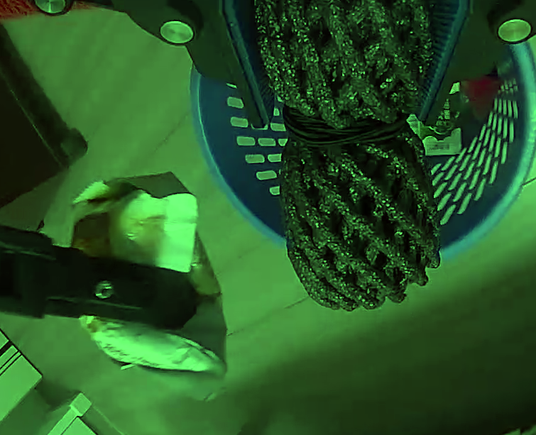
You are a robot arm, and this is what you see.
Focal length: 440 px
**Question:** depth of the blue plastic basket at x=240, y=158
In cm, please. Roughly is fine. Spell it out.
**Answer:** Thirty-seven centimetres.

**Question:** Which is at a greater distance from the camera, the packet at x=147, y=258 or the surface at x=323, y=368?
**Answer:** The surface at x=323, y=368.

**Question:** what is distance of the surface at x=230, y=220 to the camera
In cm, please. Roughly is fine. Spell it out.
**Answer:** Seventy-one centimetres.

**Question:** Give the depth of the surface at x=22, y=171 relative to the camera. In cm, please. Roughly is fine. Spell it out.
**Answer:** Sixty-seven centimetres.

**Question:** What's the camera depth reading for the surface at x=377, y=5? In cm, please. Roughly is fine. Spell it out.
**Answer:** Seven centimetres.

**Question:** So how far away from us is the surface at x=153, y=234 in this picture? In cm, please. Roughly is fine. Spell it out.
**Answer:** Fourteen centimetres.

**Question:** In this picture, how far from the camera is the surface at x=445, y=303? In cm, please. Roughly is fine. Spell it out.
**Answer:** Sixty centimetres.

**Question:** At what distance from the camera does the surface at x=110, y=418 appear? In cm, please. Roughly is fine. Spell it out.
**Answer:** One hundred forty-three centimetres.

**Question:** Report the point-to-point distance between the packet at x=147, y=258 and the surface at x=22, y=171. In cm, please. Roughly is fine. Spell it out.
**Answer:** Sixty-seven centimetres.

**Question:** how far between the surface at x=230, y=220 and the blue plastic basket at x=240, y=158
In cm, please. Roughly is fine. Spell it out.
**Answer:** Thirty-five centimetres.

